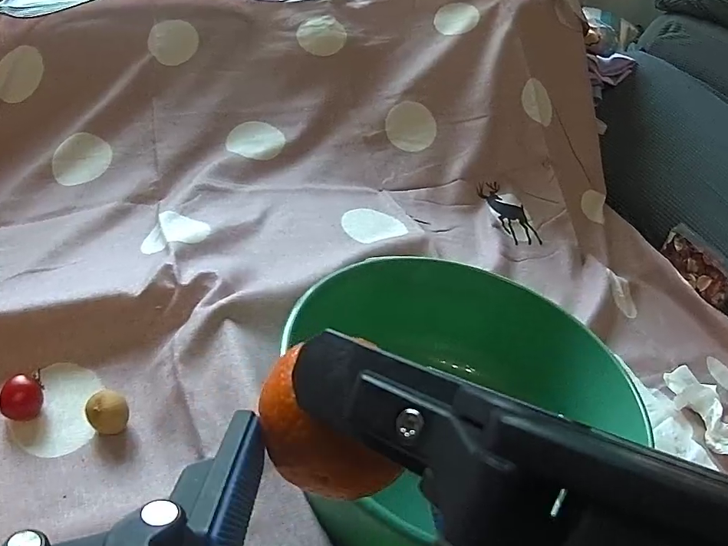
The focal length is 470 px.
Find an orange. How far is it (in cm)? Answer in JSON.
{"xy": [327, 464], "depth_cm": 10.3}
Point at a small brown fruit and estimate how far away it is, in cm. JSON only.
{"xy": [106, 405], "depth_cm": 22.8}
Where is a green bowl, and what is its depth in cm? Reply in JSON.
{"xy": [468, 322], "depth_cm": 30.6}
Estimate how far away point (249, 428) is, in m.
0.108
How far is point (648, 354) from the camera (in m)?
0.424
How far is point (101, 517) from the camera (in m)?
0.198
